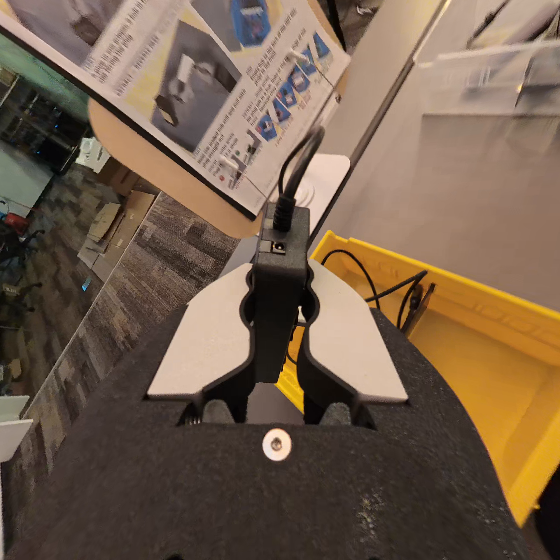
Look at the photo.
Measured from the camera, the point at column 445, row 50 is 41.0cm away.
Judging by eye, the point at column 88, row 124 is 457.8cm from the camera.
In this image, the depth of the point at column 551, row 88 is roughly 31.0cm.
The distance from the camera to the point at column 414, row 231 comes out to 37.6cm.
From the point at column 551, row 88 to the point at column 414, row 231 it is 23.4cm.
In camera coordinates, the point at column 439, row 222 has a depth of 36.3cm.
